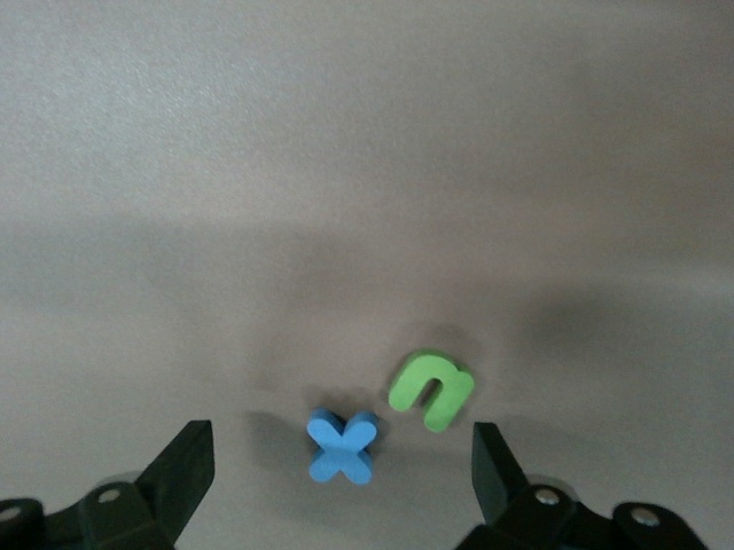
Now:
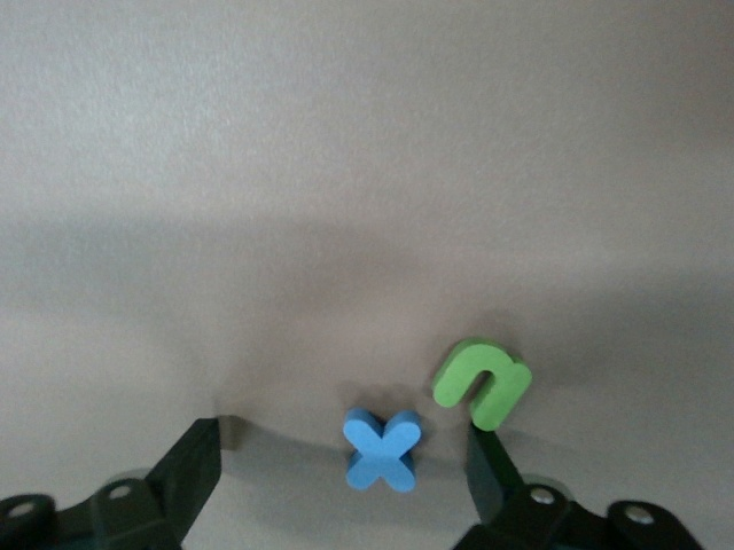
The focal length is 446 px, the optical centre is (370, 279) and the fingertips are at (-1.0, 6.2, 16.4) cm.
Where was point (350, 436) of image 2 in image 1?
[313, 433]
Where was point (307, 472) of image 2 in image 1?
[275, 466]
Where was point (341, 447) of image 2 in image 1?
[305, 443]
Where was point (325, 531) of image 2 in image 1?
[290, 519]
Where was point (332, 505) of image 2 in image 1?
[296, 496]
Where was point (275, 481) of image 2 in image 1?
[246, 474]
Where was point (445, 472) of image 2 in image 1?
[399, 467]
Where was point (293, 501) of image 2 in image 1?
[261, 492]
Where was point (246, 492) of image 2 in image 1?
[218, 484]
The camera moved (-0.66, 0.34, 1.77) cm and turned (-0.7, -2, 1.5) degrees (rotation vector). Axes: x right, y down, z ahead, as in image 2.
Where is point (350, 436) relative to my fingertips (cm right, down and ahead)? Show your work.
In image 1: (313, 433)
Lens distortion: small
With the camera's turn undone = (313, 433) rotated by (0.7, 2, -1.5) degrees = (333, 428)
Disparity in x = 333 − 350 = -17 px
Pixels from centre = 333 − 370 = -37 px
Depth = (focal length × move right − pixels from centre × move ahead) ÷ disparity = (446 × (-0.66) − (-37) × 1.77) ÷ (-17) = (-294.36 − (-65.49)) ÷ (-17) = -228.87 ÷ (-17) = 13.5 cm
Right of the camera = (x − centre x) × depth ÷ focal length = (350 − 370) × 13.5 ÷ 446 = -0.6 cm
Down from the camera = (y − centre y) × depth ÷ focal length = (436 − 279) × 13.5 ÷ 446 = 4.8 cm
From the fingertips = (right, down, depth) − fingertips = (-0.6, 4.8, 13.5) − (-1.0, 6.2, 16.4) = (0.4, -1.4, -2.9) cm
Between the fingers? maybe
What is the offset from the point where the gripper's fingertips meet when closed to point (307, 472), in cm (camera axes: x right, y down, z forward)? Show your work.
In image 1: (275, 466)
Lens distortion: small
With the camera's turn undone = (275, 466) rotated by (0.7, 2, -1.5) degrees = (296, 461)
Disparity in x = 296 − 307 = -11 px
Pixels from centre = 296 − 370 = -74 px
Depth = (focal length × move right − pixels from centre × move ahead) ÷ disparity = (446 × (-0.66) − (-74) × 1.77) ÷ (-11) = (-294.36 − (-130.98)) ÷ (-11) = -163.38 ÷ (-11) = 14.9 cm
Right of the camera = (x − centre x) × depth ÷ focal length = (307 − 370) × 14.9 ÷ 446 = -2.1 cm
Down from the camera = (y − centre y) × depth ÷ focal length = (472 − 279) × 14.9 ÷ 446 = 6.4 cm
From the fingertips = (right, down, depth) − fingertips = (-2.1, 6.4, 14.9) − (-1.0, 6.2, 16.4) = (-1.1, 0.2, -1.5) cm
Between the fingers? yes
